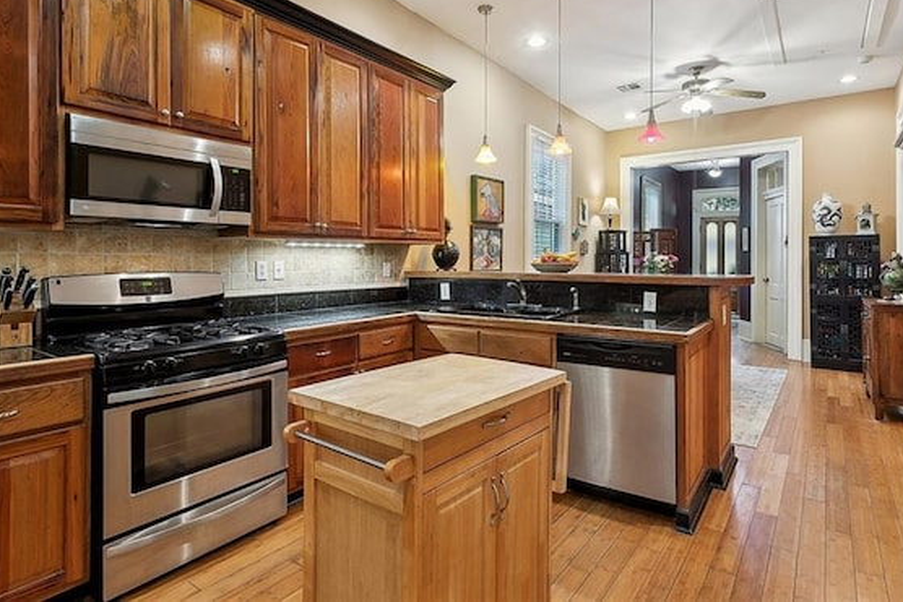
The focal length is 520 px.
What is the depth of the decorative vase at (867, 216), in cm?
572.3
